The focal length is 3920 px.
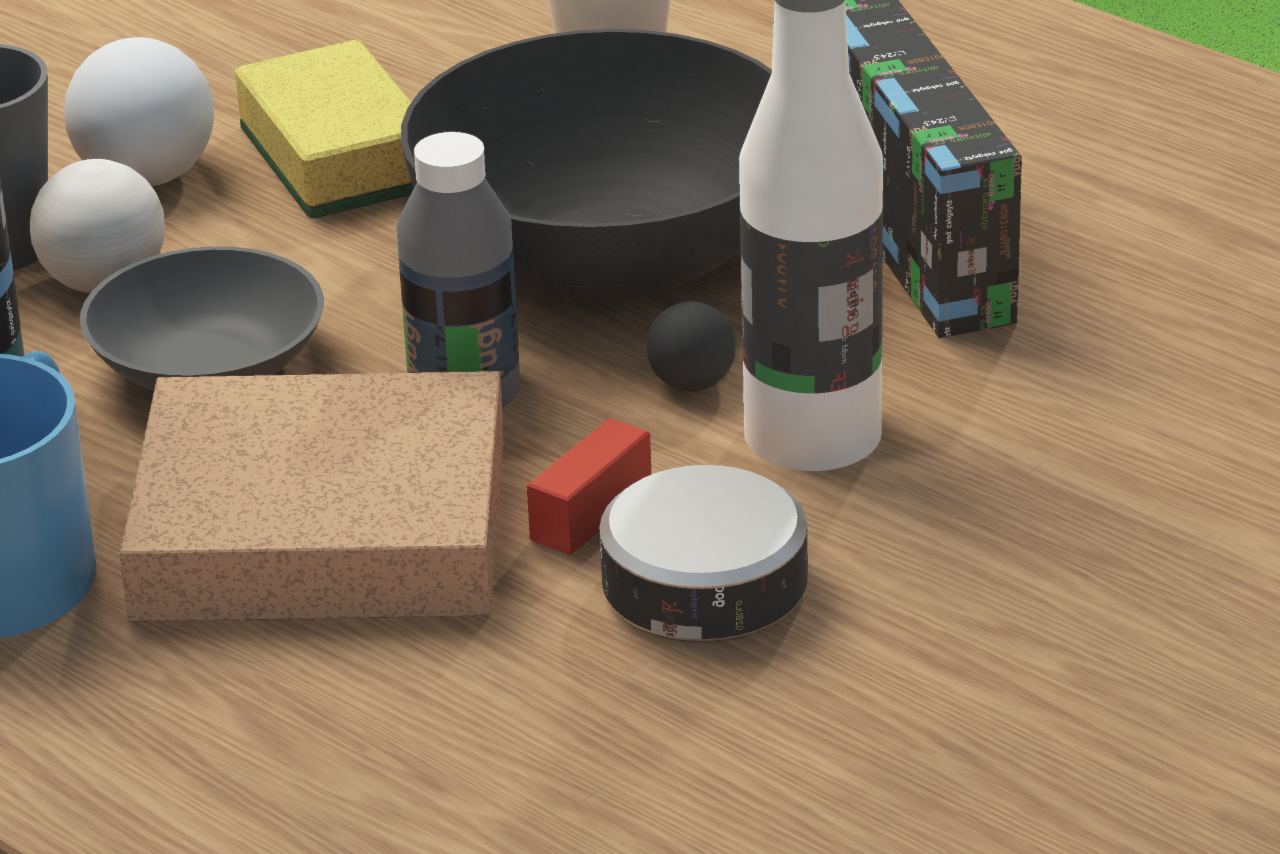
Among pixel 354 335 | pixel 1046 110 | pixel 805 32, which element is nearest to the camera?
pixel 805 32

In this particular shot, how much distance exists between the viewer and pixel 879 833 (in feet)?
4.87

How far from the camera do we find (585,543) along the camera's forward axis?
64.91 inches

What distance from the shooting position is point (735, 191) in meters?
1.85

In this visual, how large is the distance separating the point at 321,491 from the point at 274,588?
0.05 metres

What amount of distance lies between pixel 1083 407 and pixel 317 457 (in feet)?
1.12

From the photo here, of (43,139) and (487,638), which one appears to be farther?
(43,139)

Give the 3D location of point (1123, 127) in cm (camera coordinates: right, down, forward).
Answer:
(23.8, -14.8, 193.1)

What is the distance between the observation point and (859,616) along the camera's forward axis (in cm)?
160.0

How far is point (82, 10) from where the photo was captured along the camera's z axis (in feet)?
6.79

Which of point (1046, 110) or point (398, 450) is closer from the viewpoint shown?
point (398, 450)

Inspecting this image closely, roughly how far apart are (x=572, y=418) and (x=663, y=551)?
16.1cm

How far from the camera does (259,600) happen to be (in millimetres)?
1604

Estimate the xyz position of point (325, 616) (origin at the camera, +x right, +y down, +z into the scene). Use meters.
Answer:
(-0.129, 0.078, 1.608)

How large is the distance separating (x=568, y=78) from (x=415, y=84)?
12.9cm

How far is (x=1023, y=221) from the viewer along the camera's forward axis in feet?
6.10

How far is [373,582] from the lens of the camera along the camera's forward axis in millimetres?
1599
